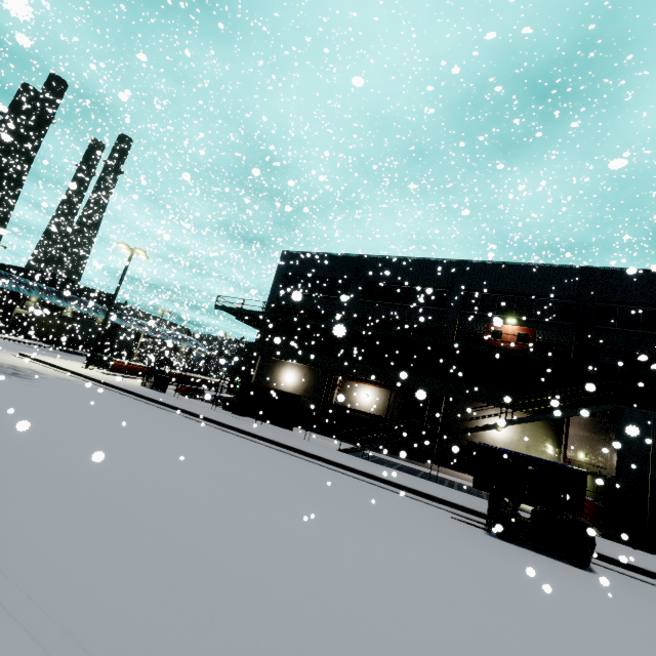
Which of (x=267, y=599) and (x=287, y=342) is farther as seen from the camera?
(x=287, y=342)

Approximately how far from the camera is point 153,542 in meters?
4.86

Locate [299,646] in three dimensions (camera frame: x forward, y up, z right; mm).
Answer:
(3615, -3508, -311)

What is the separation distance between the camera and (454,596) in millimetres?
5562

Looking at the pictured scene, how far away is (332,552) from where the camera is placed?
236 inches

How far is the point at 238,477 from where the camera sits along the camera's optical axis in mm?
9008

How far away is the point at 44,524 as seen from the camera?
4.65 meters

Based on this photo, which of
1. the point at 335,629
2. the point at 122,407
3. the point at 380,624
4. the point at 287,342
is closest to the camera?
the point at 335,629

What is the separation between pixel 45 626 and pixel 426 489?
11.9m

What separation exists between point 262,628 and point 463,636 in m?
2.87

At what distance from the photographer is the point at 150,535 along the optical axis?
503 cm

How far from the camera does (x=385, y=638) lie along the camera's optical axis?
410cm

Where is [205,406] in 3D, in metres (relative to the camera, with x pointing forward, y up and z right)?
(21.78, -5.21, -8.13)

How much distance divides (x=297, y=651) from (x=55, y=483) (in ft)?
17.2

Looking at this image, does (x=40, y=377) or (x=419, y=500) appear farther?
(x=40, y=377)

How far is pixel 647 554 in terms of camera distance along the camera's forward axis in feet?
36.7

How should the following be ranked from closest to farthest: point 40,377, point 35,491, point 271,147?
point 35,491 → point 271,147 → point 40,377

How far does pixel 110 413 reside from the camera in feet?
42.1

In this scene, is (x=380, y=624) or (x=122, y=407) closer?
(x=380, y=624)

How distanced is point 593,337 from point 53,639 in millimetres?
26419

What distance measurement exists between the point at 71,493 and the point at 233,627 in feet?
13.3

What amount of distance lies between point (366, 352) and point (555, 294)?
13634 mm

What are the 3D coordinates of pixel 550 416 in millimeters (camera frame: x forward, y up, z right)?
(14047, -3797, 9547)
